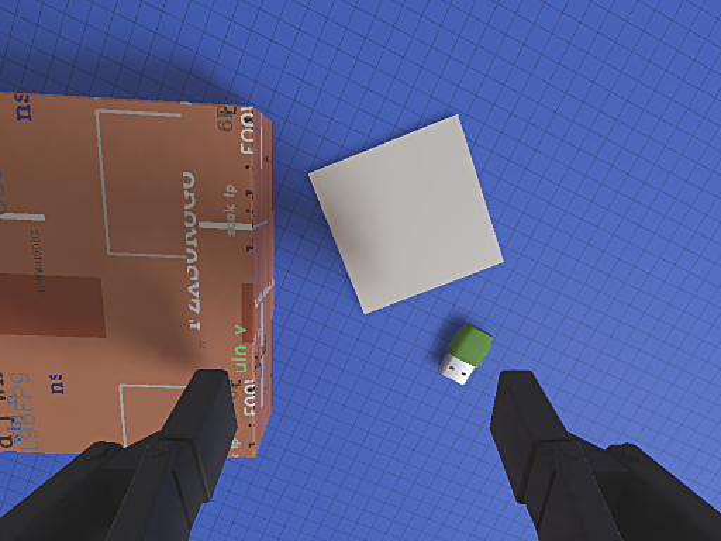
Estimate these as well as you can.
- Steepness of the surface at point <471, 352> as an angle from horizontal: 1°
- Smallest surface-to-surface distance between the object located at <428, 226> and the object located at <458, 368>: 0.022 metres
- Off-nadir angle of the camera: 12°
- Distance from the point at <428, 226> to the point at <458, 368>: 0.072 metres
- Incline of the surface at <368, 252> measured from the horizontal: 0°
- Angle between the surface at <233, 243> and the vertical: 90°
